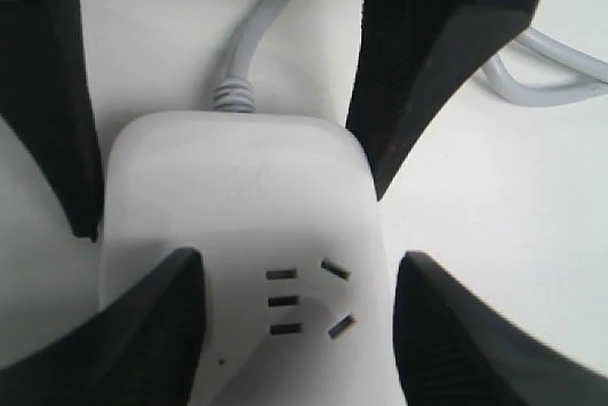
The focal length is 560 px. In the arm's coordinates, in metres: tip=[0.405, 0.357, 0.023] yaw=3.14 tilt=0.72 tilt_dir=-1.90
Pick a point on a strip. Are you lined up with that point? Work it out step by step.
Strip: at (238, 188)
Going straight down, the gripper lands at: (283, 323)
Gap right in the picture ≈ -0.011 m
Gap up in the picture ≈ 0.033 m
Picture right, in the arm's axes = (cos(yaw), sin(yaw)) = (cos(3.14), sin(3.14)) = (-1.000, 0.002)
Picture up, in the arm's axes = (-sin(yaw), cos(yaw)) = (-0.002, -1.000)
Move = gap right × picture right + gap up × picture up = -0.011 × (-1.000, 0.002) + 0.033 × (-0.002, -1.000) = (0.011, -0.033) m
Goal = tip + move = (0.405, 0.357) + (0.011, -0.033) = (0.416, 0.324) m
Length of the move = √(0.011² + (-0.033)²) = 0.035 m
Lined up (within 0.02 m)? 0.035 ≥ 0.02, so no
